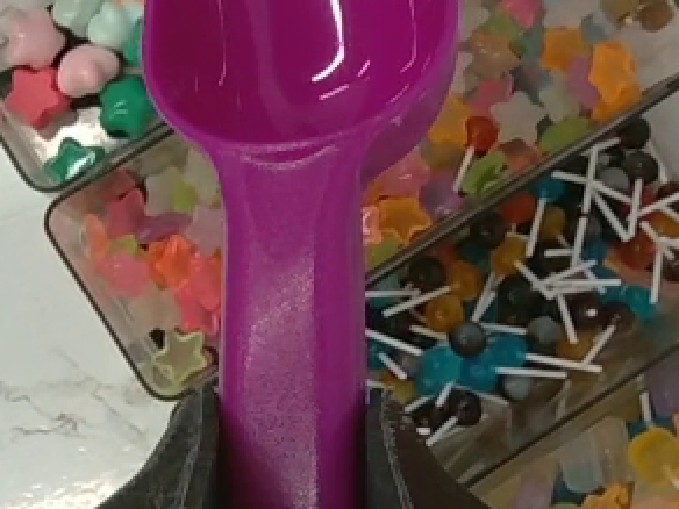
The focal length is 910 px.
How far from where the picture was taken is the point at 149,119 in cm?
35.2

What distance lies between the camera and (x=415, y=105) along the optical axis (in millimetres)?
155

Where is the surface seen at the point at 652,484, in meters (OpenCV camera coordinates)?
(0.124, 0.092, 0.361)

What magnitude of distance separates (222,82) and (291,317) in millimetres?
55

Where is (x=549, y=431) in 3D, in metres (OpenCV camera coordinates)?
(0.083, 0.070, 0.360)

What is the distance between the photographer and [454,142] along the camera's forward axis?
36.3cm

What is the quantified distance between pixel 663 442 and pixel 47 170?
0.863ft

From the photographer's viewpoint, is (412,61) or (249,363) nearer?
(249,363)

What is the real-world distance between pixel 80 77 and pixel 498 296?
7.08 inches

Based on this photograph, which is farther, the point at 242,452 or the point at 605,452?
the point at 605,452

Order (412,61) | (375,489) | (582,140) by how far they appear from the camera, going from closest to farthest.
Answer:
(375,489)
(412,61)
(582,140)

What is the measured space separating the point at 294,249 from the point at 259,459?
0.032m

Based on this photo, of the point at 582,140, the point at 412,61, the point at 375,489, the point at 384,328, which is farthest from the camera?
the point at 384,328

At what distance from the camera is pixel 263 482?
127 mm

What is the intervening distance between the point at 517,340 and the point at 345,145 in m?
0.224

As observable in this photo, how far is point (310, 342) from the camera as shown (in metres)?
0.135

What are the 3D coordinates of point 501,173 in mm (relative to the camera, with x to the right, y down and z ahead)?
(64, -32, 366)

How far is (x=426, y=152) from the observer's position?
359 millimetres

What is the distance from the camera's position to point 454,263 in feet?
1.162

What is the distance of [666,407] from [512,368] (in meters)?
0.068

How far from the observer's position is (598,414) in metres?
0.359

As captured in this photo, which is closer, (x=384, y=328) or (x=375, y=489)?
(x=375, y=489)

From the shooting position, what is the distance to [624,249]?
0.365 meters
